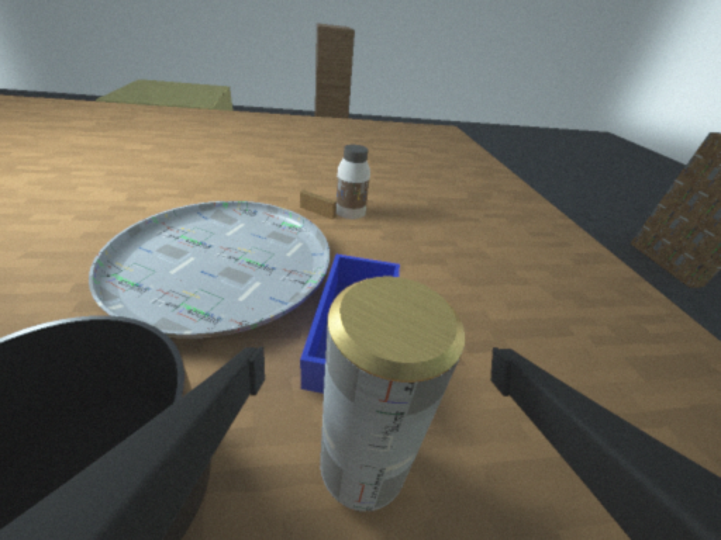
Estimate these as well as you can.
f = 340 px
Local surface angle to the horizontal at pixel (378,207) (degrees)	0
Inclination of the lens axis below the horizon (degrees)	38
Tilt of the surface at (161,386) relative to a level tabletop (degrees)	89
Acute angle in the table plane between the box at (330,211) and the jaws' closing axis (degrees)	29
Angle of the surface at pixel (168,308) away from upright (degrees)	90
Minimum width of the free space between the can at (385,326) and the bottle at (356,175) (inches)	11
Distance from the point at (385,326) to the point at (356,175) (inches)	13
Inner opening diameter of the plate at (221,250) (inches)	8
